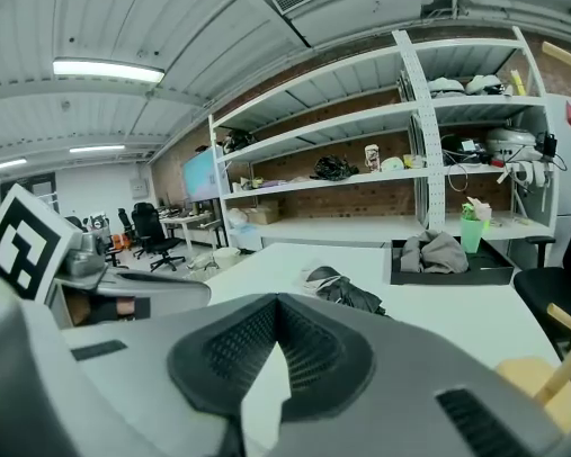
the umbrella at x=346, y=292 ↔ pixel x=190, y=204 distance ... 3.48 m.
depth to the umbrella at x=346, y=292 ... 0.31 m.
depth reading for pixel x=148, y=141 ... 3.14 m.
nearer the camera, pixel x=190, y=204 or pixel x=168, y=195 ... Pixel x=190, y=204.
pixel x=148, y=141 → pixel x=210, y=215 length ... 2.79 m.
measured depth of pixel x=344, y=200 ... 1.78 m.
